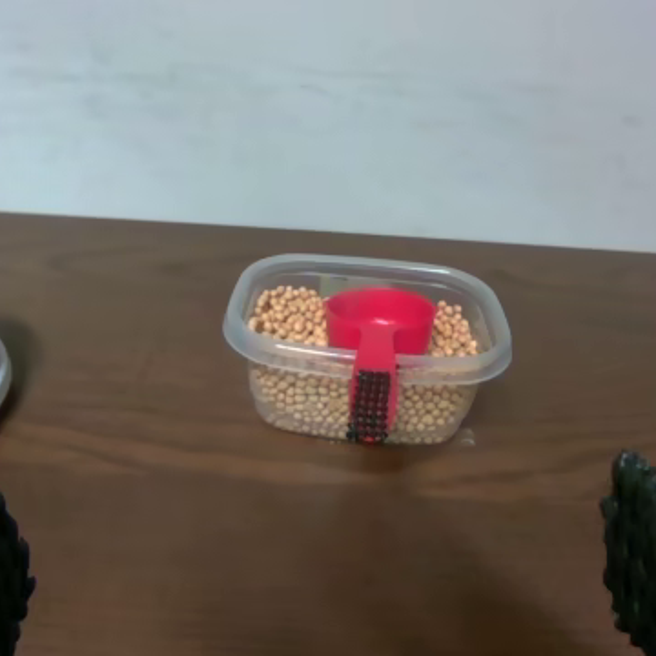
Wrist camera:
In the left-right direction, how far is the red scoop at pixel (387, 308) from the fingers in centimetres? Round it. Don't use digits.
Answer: right five centimetres
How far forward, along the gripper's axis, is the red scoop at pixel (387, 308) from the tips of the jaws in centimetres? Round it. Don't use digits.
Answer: twenty-six centimetres
